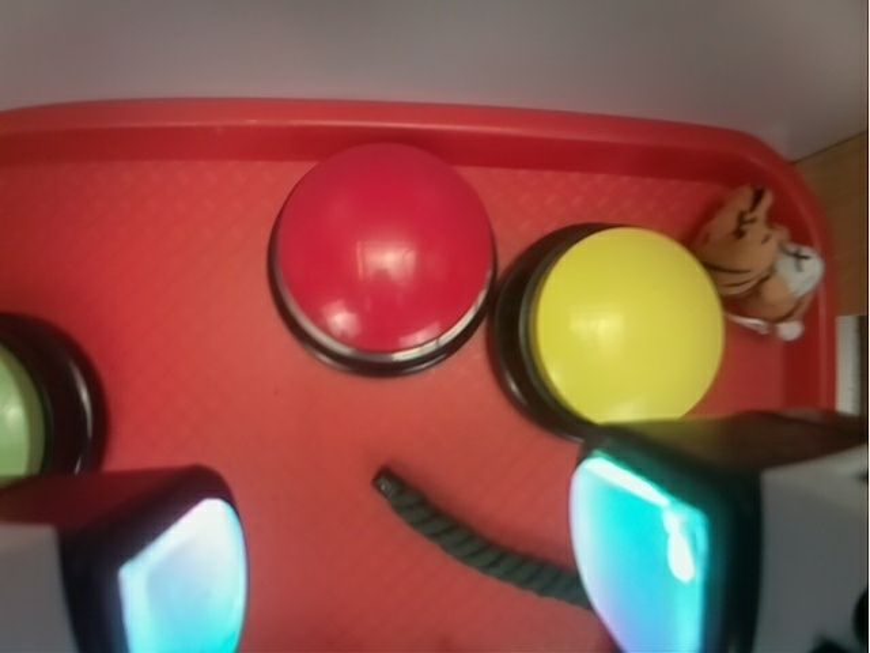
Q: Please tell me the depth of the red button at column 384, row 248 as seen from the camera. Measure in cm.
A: Somewhere near 14.2 cm.
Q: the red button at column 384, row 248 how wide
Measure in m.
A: Best guess: 0.075 m.
